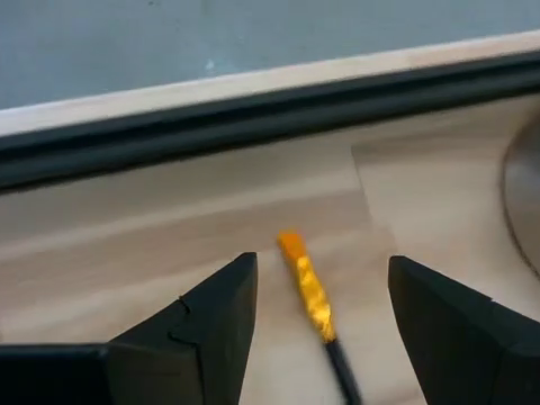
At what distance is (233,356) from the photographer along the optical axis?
8.0 centimetres

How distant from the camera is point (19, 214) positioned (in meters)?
0.171

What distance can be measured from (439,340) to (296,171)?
122mm

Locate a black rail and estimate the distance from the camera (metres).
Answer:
[264, 124], 0.172 metres

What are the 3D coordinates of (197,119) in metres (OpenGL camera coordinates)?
(-0.033, 0.038, -0.169)

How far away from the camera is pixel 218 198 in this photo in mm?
180

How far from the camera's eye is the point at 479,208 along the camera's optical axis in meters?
0.191

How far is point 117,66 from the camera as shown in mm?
190

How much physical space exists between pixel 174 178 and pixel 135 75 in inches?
2.28

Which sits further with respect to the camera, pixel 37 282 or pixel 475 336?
pixel 37 282

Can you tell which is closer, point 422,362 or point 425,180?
point 422,362

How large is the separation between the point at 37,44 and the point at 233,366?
0.636ft

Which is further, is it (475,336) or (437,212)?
(437,212)

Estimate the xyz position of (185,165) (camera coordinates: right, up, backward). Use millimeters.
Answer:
(-41, 18, -182)

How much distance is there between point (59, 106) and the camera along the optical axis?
18.0cm

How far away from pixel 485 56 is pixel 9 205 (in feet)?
0.824

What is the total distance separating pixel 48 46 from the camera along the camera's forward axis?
19.1cm

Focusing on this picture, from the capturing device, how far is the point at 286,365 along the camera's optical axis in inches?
6.55
